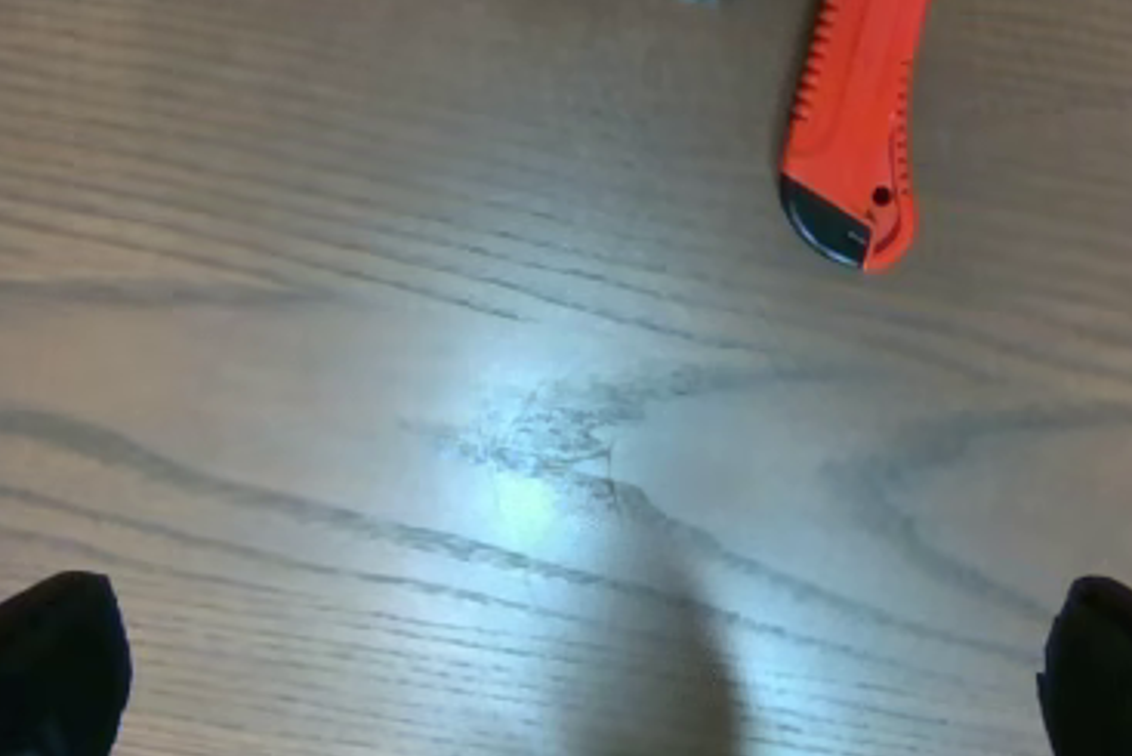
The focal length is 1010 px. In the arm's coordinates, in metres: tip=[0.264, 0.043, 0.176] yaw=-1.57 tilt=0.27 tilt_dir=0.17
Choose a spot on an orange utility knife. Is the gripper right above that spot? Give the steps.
Orange utility knife: pixel (846, 165)
Going straight down, the gripper lands at: (601, 270)
Offset right in the image ≈ 0.062 m
Offset up in the image ≈ 0.032 m
Image right, in the arm's axes = (cos(yaw), sin(yaw)) = (cos(-1.57), sin(-1.57)) = (0.001, -1.000)
Image up, in the arm's axes = (-sin(yaw), cos(yaw)) = (1.000, 0.001)
Move = offset right × image right + offset up × image up = 0.062 × (0.001, -1.000) + 0.032 × (1.000, 0.001) = (0.032, -0.062) m
Target = tip + move = (0.264, 0.043) + (0.032, -0.062) = (0.296, -0.019) m
Length of the move = √(0.032² + (-0.062)²) = 0.070 m
Lined up (within 0.02 m)? 0.070 ≥ 0.02, so no
